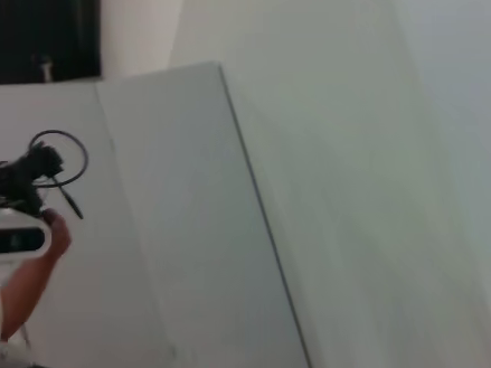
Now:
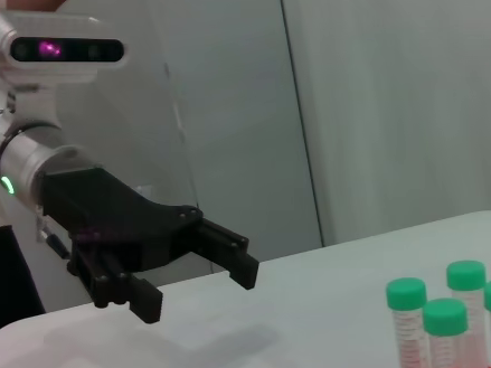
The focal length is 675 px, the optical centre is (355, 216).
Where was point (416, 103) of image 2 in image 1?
[426, 358]
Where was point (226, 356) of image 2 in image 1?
out of view
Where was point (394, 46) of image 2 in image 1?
[394, 304]
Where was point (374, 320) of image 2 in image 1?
out of view
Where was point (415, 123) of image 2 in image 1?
out of view
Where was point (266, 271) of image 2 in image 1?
out of view
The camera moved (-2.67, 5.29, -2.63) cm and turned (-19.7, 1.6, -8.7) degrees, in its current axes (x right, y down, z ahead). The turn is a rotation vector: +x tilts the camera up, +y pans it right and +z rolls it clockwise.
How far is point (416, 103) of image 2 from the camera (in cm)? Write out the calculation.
In image 1: (426, 358)
Lens distortion: small
Without the rotation = (426, 358) rotated by (19.7, -1.6, 8.7) degrees = (402, 132)
Parallax in y = 132 - 103 = 29 px
Pixels from centre = 132 - 216 = -84 px
Depth = (focal length × move down - pixels from centre × move ahead) / parallax = (675 × 5.29 - (-84) × (-2.63)) / 29 = (3570.75 - 220.92) / 29 = 3349.83 / 29 = 115.5 cm
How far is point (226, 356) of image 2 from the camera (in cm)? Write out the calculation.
In image 1: out of view, so can't triangulate
Depth by eye ≈ 58.1 cm
